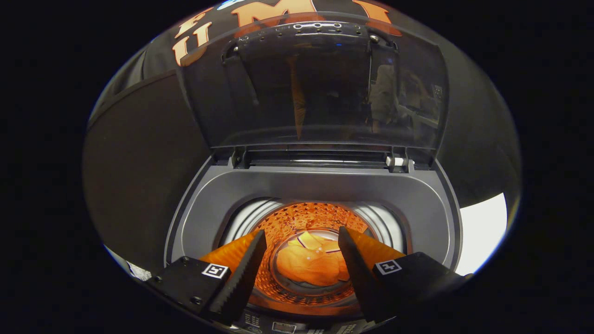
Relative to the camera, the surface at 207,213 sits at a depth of 186 mm.
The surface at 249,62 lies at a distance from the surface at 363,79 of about 151 mm.
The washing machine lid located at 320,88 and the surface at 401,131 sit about 136 mm from each other.
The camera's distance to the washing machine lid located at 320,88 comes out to 163 mm.
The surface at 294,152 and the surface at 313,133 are 42 mm apart.
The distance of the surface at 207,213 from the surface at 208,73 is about 248 mm.
